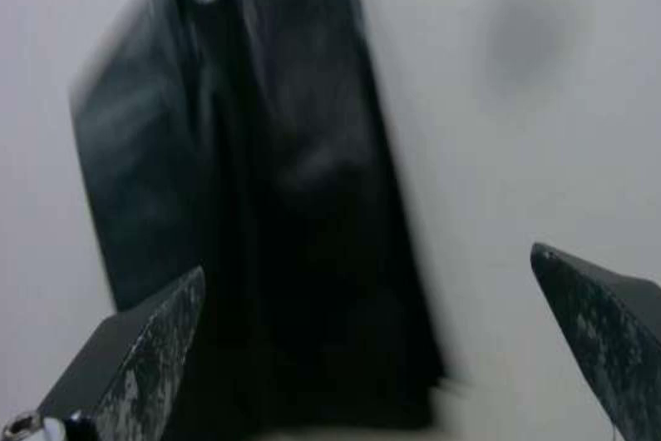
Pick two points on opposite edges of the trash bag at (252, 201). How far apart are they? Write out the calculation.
Real size: about 24.9 cm
Edges: (98, 237), (394, 170)
Size in the image = sqrt((394 - 98)^2 + (237 - 170)^2) = 303 px
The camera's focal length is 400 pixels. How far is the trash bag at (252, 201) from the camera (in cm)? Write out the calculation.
Distance = focal length * real size / size in the image = 400 * 24.9 / 303 = 32.9 cm
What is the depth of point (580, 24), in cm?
32.0
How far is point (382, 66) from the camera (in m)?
0.368
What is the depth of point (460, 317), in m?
0.362
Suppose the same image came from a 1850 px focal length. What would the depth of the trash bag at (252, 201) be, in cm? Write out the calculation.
Distance = focal length * real size / size in the image = 1850 * 24.9 / 303 = 152.0 cm
